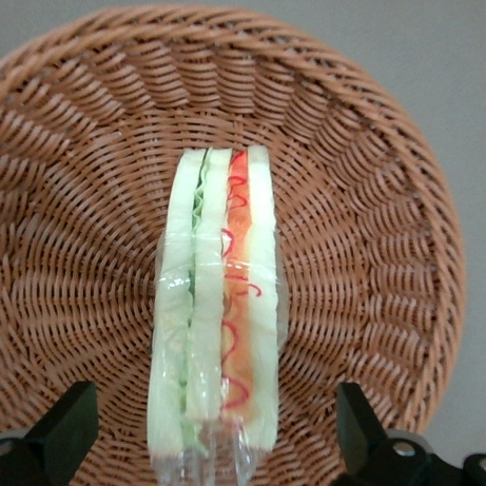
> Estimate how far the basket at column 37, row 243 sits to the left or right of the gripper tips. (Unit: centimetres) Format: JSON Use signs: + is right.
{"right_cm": -11.5}
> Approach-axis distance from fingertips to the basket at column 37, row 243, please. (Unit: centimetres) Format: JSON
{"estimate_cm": 8.9}
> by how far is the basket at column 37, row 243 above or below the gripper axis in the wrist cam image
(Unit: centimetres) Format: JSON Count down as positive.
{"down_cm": -4.8}
